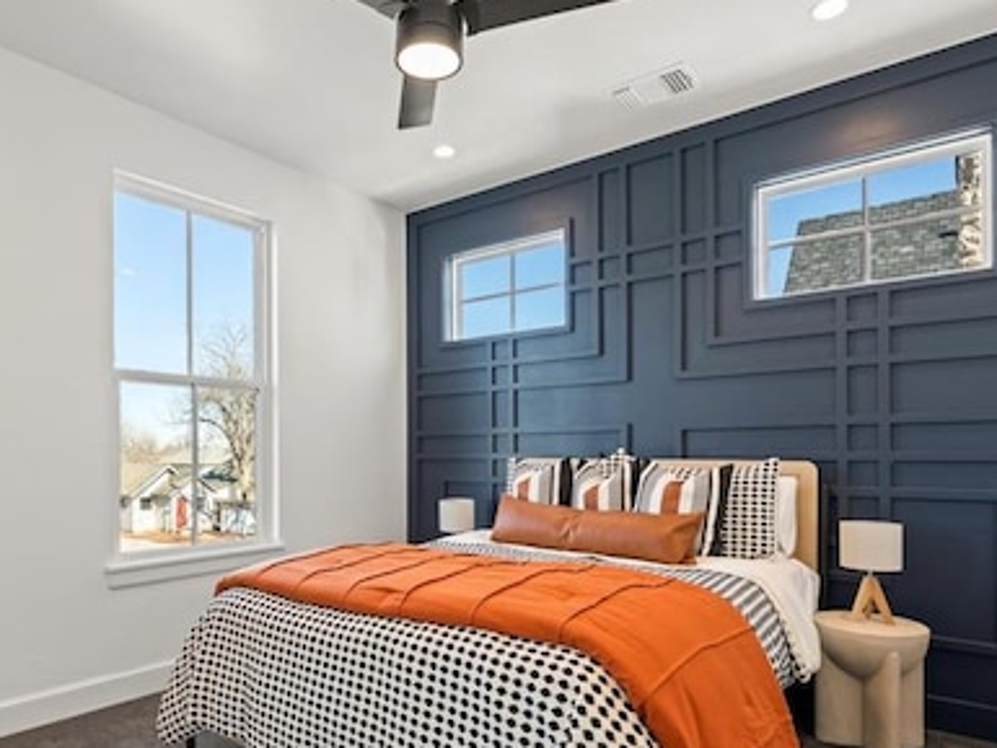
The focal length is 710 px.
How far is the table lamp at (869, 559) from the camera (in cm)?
278.9
